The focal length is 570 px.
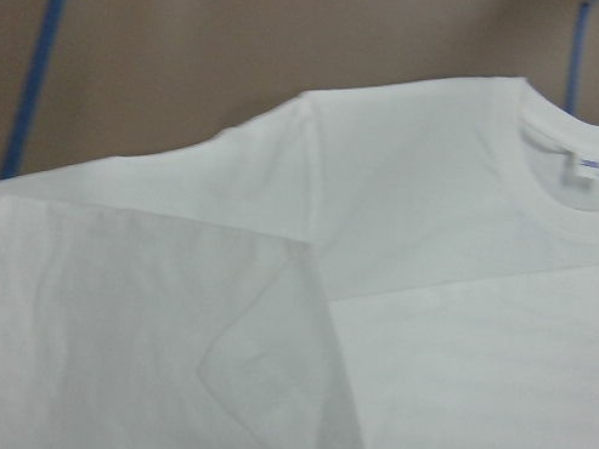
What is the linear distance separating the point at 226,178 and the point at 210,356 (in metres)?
0.119

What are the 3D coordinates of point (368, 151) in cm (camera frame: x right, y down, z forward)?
(5.1, -5.4, 41.3)

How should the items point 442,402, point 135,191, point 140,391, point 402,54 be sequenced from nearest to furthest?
point 140,391
point 135,191
point 442,402
point 402,54

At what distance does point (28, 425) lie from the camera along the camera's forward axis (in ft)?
1.132

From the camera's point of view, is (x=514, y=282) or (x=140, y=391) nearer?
(x=140, y=391)

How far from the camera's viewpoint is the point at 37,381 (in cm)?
34.9

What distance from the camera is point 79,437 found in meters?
0.346

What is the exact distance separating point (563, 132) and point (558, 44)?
0.075 m

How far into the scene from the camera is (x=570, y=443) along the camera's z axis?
0.420m

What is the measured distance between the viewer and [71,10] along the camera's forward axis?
14.95 inches

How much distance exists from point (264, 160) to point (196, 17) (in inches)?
4.36

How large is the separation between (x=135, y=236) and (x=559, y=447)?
13.53 inches

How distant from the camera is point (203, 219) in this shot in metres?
0.381

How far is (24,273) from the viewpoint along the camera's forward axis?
35.5 cm

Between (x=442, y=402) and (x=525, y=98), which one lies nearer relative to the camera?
(x=442, y=402)

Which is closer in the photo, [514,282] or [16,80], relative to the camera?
[16,80]

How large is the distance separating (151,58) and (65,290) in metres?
0.163

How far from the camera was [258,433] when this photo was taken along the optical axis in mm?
329

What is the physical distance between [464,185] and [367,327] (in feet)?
0.434

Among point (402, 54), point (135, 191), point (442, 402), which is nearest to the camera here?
point (135, 191)

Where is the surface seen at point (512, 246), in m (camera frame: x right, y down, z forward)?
(0.164, 0.017, 0.429)

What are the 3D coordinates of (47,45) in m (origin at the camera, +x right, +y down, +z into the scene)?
(-0.164, -0.117, 0.374)

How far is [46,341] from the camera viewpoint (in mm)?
353
